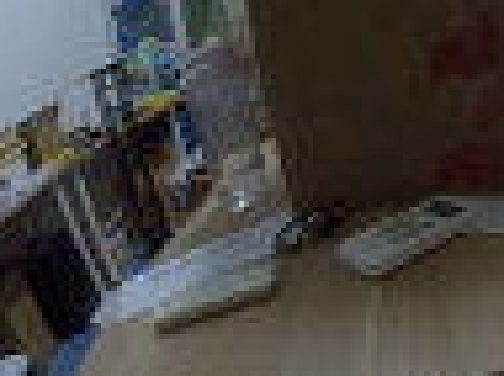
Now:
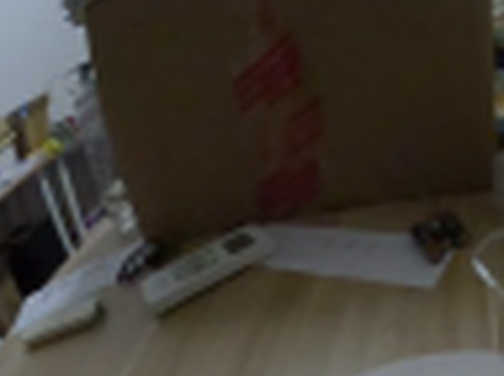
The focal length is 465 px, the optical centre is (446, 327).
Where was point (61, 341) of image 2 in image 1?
[222, 318]
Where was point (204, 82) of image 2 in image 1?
[396, 44]
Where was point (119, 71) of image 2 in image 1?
[285, 28]
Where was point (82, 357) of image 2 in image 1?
[278, 330]
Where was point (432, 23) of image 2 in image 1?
out of view
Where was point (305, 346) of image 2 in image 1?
out of view
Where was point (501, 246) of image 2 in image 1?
out of view
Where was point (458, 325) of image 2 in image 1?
out of view
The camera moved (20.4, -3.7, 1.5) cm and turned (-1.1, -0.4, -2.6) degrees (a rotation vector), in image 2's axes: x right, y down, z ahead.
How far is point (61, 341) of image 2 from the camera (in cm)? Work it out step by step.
In image 1: (222, 318)
Lens distortion: too large to triangulate
Depth ~ 34.2 cm
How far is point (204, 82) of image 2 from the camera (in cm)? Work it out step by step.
In image 1: (396, 44)
Lens distortion: too large to triangulate
Depth ~ 35.9 cm
